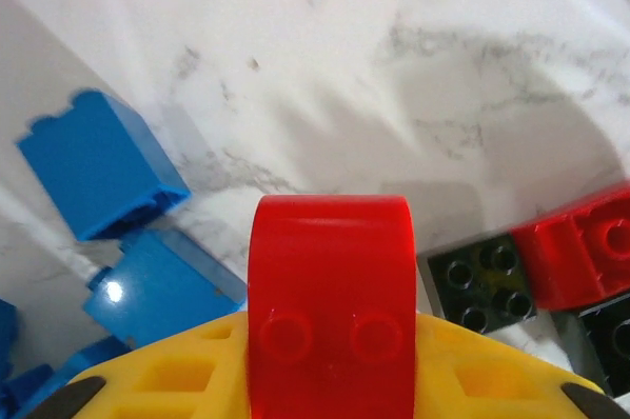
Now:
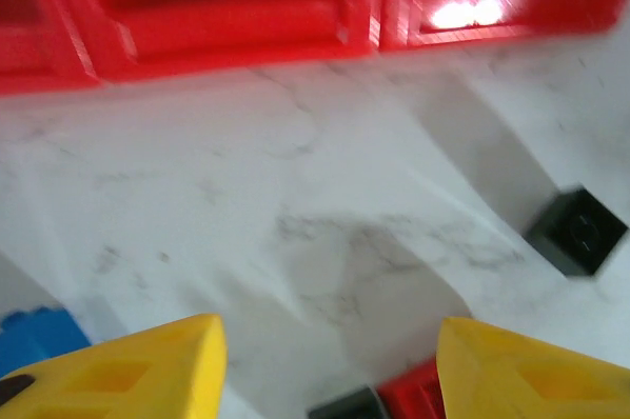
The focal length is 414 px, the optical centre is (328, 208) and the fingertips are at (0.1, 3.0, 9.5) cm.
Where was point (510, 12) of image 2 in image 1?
out of view
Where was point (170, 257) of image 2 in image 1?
[260, 65]
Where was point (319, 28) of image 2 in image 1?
out of view
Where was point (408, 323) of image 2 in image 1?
[543, 164]
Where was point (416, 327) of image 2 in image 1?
[552, 169]
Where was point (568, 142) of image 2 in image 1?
out of view
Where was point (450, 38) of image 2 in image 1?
out of view
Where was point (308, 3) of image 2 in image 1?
out of view
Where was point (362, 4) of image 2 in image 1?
out of view
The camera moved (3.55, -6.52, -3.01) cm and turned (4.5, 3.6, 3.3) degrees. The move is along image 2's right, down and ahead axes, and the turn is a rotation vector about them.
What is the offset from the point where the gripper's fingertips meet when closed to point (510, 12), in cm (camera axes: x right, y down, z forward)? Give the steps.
Match in image 1: out of view, so can't triangulate
Depth ≈ 18.6 cm
Right of the camera ≈ 8.3 cm
Down from the camera ≈ -9.0 cm
Offset = (right, down, depth) - fingertips = (8.3, -9.0, 18.6) - (0.1, 3.0, 9.5) = (8.2, -12.0, 9.1) cm
Is that point where the fingertips would close? no
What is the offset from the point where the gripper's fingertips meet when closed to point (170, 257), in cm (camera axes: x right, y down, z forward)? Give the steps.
Match in image 1: (260, 65)
Lens distortion: small
Without the rotation = (260, 65) rotated by (-4.5, -3.6, -3.3) degrees = (228, 104)
Parallax in y = 104 - 257 = -153 px
Pixels from centre = 104 - 208 = -104 px
Depth = (focal length * move down - pixels from centre * move ahead) / parallax = (414 * (-6.52) - (-104) * (-3.01)) / (-153) = (-2699.28 - 313.04) / (-153) = -3012.32 / (-153) = 19.7 cm
Right of the camera = (x - centre x) * depth / focal length = (170 - 328) * 19.7 / 414 = -7.5 cm
Down from the camera = (y - centre y) * depth / focal length = (257 - 208) * 19.7 / 414 = 2.3 cm
Offset = (right, down, depth) - fingertips = (-7.5, 2.3, 19.7) - (0.1, 3.0, 9.5) = (-7.6, -0.7, 10.2) cm
Is that point where the fingertips would close? no
